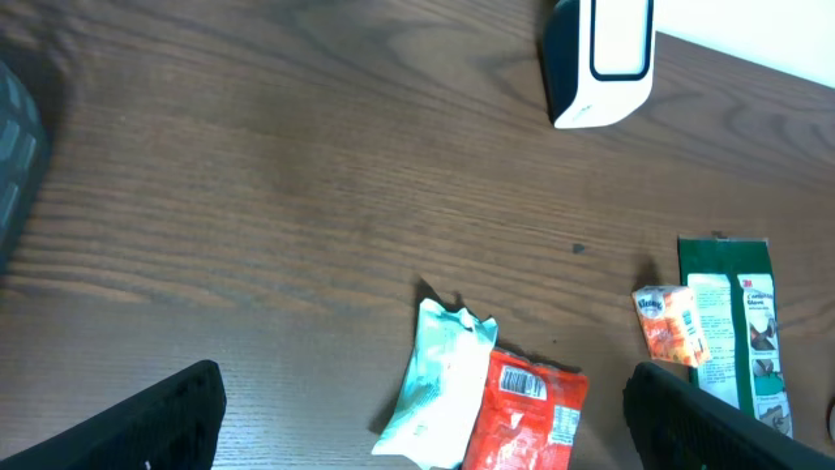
For the fingers to point straight at the red snack bag at (535,393), how much horizontal and vertical travel is needed in centimetres? Don't use digits. right: ten centimetres, down: twenty-one centimetres
How far is the red snack bag at (535,393) from me, looking through this camera in centimetres? Don't use digits. thirty-seven centimetres
sideways and vertical correction to aim the gripper at the pale green packet at (427,431) in centimetres? Don't use digits. right: one centimetre, down: twenty-two centimetres
In gripper-forward terms, how far away is the pale green packet at (427,431) from the tips in centimetres? Don't use digits. sixteen centimetres
